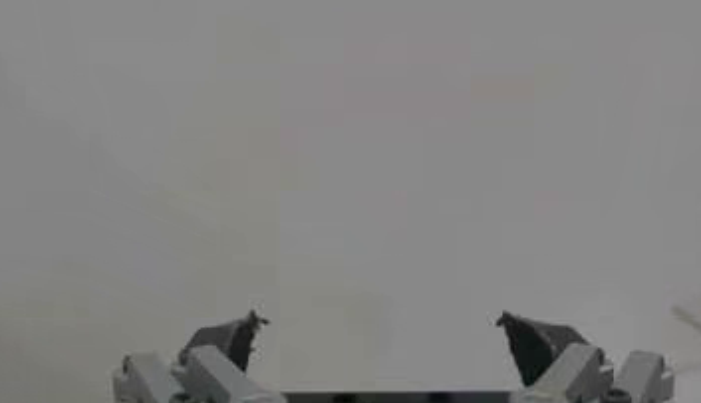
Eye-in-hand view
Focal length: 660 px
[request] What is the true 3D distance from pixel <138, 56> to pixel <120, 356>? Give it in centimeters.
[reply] 31.0 centimeters
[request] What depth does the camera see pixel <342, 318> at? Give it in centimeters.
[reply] 67.3 centimeters
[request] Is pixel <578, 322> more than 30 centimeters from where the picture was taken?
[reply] yes
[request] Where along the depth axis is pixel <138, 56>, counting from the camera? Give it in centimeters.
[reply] 62.6 centimeters
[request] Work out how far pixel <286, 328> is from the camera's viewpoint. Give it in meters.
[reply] 0.676 meters
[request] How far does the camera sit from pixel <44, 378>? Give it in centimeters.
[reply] 69.4 centimeters
